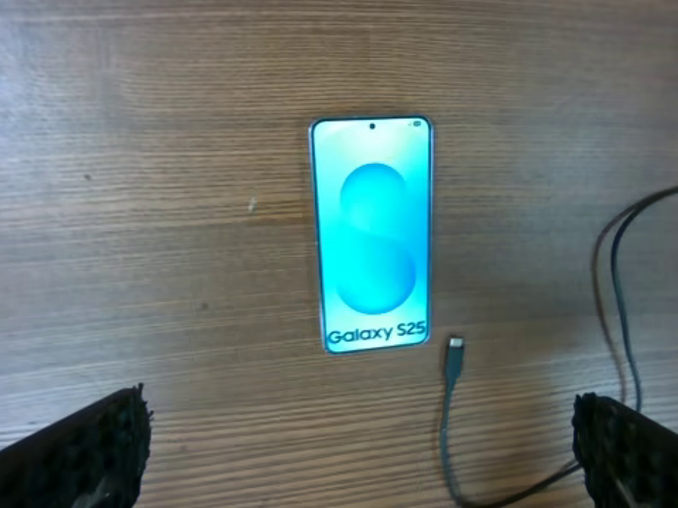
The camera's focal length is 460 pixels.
> Do you think the point at (567,357) or the point at (204,21) is closer to the camera?
point at (204,21)
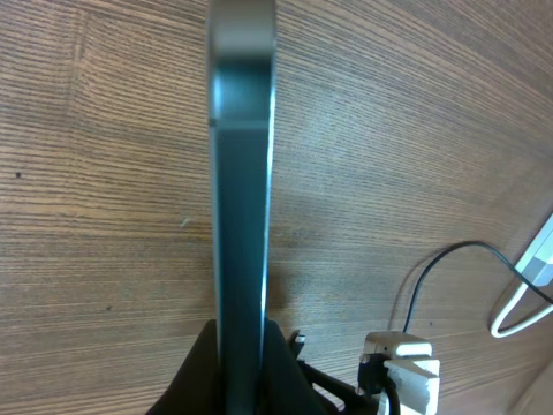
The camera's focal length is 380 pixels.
> Do you think the point at (509,69) or the point at (385,346) is closer to the camera?
point at (385,346)
